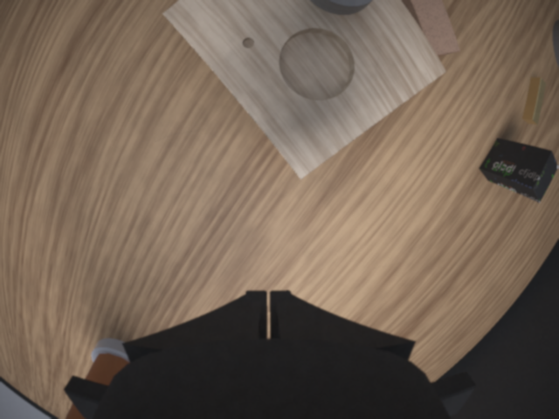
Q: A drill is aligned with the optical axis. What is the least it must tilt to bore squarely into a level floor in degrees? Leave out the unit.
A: 20
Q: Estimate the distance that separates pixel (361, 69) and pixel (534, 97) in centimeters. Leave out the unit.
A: 23.9
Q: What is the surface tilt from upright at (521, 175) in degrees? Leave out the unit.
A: 0
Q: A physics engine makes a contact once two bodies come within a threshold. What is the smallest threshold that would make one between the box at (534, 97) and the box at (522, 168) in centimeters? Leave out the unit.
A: 5.0
